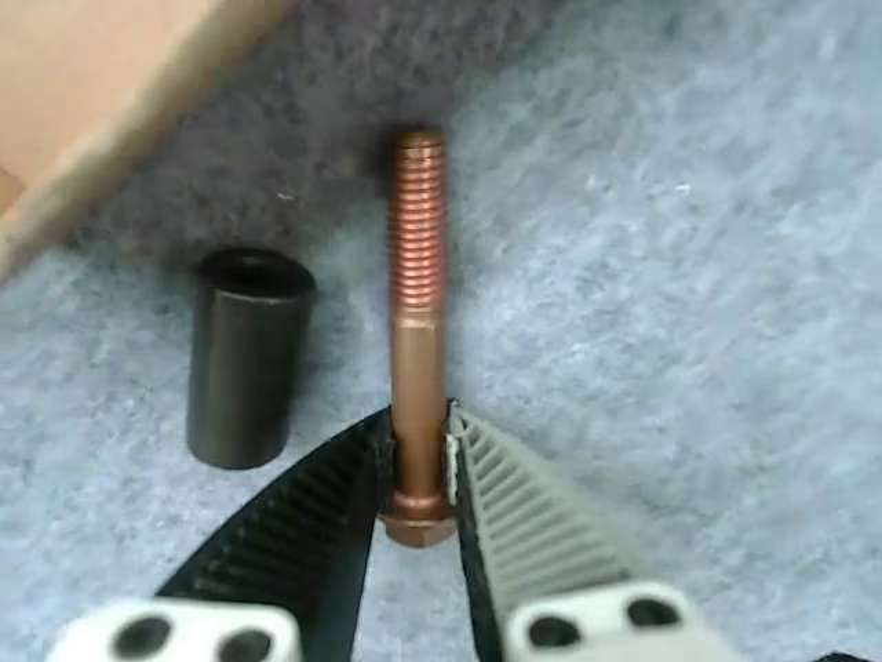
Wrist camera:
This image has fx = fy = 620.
The loose black sleeve is approximately 18 millimetres in width.
Along the camera's viewing axis, the loose black sleeve is 97 millimetres out.
The copper bolt lies at roughly 101 millimetres from the camera.
